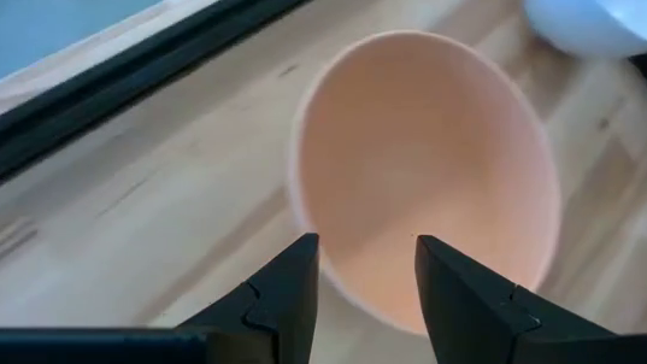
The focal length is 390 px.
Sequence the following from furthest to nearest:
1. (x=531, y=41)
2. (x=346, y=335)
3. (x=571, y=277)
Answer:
(x=531, y=41)
(x=571, y=277)
(x=346, y=335)

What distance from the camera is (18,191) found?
194 millimetres

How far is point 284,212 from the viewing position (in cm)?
23.6

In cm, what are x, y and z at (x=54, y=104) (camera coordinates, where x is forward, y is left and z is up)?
(19.9, 13.5, 3.9)

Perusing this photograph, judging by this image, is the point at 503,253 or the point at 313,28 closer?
the point at 503,253

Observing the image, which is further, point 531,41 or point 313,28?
point 531,41

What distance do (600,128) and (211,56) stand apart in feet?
1.128

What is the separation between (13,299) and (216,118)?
132 mm

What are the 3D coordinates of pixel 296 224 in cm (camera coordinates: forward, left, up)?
(23.7, 1.6, -2.6)

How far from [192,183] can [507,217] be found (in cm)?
18.4

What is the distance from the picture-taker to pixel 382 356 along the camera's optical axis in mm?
236

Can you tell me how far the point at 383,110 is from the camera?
0.232 metres

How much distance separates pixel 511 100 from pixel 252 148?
152 millimetres

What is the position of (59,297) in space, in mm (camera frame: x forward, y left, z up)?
(191, 127, -56)

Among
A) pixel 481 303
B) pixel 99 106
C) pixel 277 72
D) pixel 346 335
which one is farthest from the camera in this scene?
pixel 277 72

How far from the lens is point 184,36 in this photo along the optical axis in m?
0.228

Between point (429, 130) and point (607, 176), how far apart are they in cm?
21.0

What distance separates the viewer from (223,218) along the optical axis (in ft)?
0.733

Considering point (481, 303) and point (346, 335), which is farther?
point (346, 335)

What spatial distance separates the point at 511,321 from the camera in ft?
0.200

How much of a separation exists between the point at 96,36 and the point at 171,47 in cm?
3.9

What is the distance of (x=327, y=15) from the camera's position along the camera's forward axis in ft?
0.904

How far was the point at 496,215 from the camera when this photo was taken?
23.2cm
